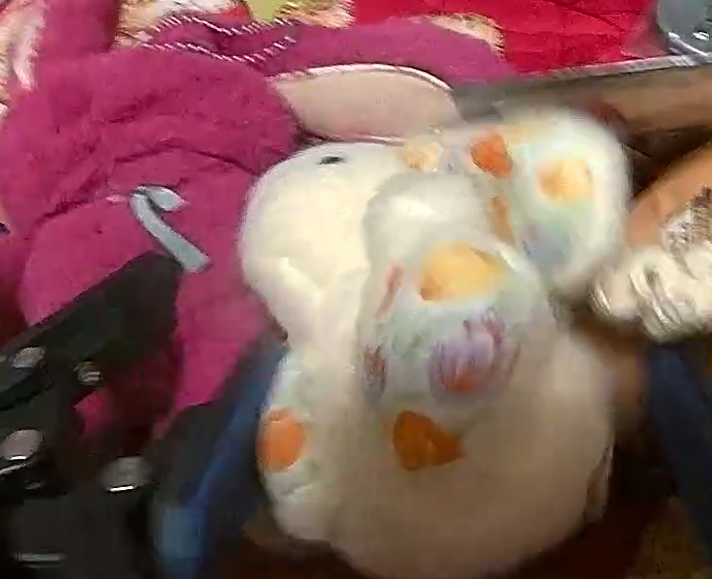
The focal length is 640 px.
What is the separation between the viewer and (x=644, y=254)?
0.343 ft

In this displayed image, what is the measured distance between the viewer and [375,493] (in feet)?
0.308

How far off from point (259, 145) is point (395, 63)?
4.4cm

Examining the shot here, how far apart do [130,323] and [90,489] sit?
0.168ft

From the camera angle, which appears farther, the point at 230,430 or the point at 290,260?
the point at 290,260

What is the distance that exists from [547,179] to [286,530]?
0.075 metres

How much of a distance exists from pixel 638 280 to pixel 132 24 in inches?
12.20

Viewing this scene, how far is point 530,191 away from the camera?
0.107 m

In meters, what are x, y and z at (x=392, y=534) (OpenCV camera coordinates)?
(0.004, 0.038, 0.094)

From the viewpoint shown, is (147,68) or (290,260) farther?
(147,68)

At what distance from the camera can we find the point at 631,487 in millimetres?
109

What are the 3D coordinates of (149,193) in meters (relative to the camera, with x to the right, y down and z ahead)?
(-0.051, -0.022, 0.150)

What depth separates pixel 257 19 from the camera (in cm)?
27.5

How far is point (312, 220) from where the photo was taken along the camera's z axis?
0.117 meters

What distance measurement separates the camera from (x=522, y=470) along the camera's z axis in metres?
0.091

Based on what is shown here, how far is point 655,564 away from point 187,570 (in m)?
0.073

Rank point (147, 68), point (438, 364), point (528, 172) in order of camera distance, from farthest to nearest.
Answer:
1. point (147, 68)
2. point (528, 172)
3. point (438, 364)

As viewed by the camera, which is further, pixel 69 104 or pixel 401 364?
pixel 69 104

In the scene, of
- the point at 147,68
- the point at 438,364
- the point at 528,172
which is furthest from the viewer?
the point at 147,68

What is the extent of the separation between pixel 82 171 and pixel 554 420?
0.129 m

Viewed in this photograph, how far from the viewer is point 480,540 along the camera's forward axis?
92mm

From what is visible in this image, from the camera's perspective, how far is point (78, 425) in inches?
4.03

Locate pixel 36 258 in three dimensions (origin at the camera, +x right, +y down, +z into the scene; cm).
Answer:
(-8.6, -0.5, 15.5)
